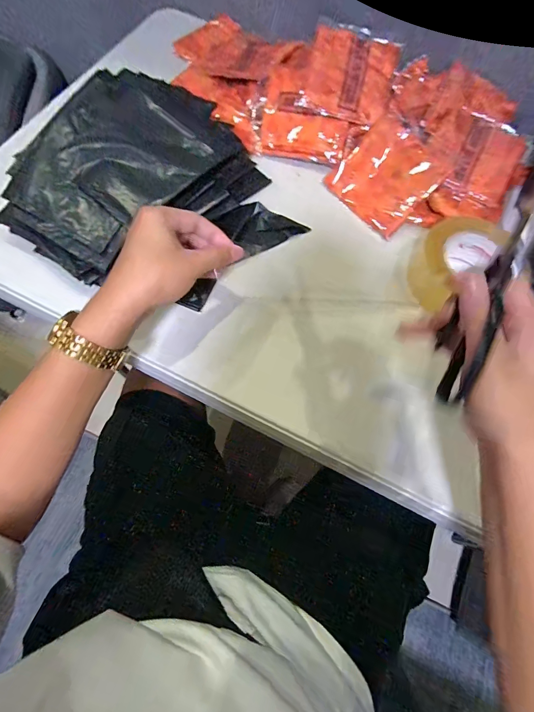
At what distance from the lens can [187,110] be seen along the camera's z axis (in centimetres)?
43.5

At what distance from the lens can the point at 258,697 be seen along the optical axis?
285 millimetres

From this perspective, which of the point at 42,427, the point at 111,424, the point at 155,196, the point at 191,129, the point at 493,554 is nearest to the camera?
the point at 493,554

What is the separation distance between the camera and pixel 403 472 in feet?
1.17

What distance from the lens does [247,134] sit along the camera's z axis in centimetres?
50.9

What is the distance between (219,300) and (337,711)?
46.8 centimetres

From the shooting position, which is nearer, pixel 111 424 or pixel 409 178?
pixel 409 178

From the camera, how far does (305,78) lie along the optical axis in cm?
48.3

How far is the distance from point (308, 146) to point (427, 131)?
16.5 cm

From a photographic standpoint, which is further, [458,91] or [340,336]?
[458,91]

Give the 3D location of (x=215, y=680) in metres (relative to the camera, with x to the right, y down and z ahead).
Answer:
(-0.042, 0.266, 0.286)

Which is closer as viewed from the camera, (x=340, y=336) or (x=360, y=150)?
(x=340, y=336)

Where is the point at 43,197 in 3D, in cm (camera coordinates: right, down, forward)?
(-24.5, -17.4, 38.3)

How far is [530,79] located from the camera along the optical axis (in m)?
0.51

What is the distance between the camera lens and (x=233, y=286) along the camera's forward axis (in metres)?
0.43

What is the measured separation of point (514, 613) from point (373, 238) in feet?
1.35

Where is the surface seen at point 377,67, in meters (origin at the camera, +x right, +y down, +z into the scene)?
(0.157, -0.410, 0.495)

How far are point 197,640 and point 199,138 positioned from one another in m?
0.53

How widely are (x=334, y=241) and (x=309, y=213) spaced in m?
0.06

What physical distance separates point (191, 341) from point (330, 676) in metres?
0.41

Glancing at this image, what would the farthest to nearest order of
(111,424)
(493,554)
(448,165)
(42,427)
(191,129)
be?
1. (111,424)
2. (448,165)
3. (191,129)
4. (42,427)
5. (493,554)

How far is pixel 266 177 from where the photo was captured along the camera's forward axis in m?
0.50

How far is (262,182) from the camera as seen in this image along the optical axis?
0.49 metres
